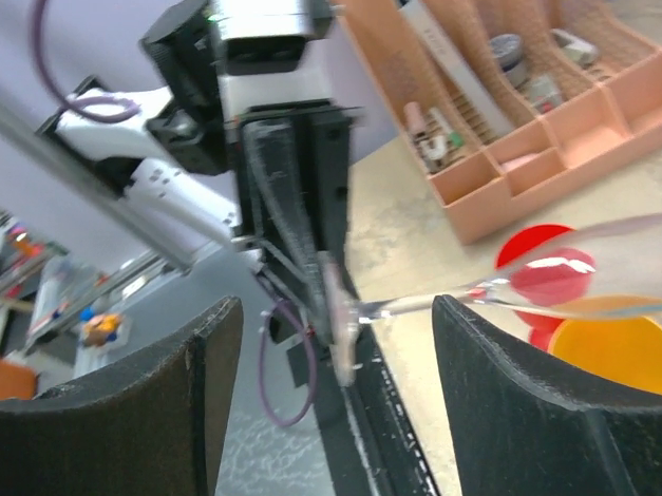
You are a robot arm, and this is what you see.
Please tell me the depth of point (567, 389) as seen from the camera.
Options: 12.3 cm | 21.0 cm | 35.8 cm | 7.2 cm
7.2 cm
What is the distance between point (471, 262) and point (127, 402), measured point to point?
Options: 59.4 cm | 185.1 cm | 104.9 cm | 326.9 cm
59.4 cm
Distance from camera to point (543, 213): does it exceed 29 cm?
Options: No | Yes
Yes
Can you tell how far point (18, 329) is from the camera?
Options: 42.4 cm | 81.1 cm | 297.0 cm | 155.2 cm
297.0 cm
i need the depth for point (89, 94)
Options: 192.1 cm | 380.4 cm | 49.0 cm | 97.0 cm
49.0 cm
